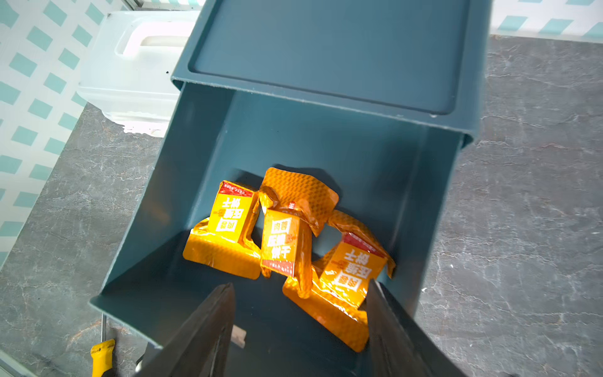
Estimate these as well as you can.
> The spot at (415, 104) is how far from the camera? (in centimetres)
Around 11.5 centimetres
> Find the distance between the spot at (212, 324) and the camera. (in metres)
Around 0.075 metres
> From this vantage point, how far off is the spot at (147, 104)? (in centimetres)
Around 29.7 centimetres
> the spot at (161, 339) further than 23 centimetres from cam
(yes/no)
No
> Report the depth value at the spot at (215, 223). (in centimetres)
Around 17.8 centimetres
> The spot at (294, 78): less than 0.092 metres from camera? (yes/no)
No
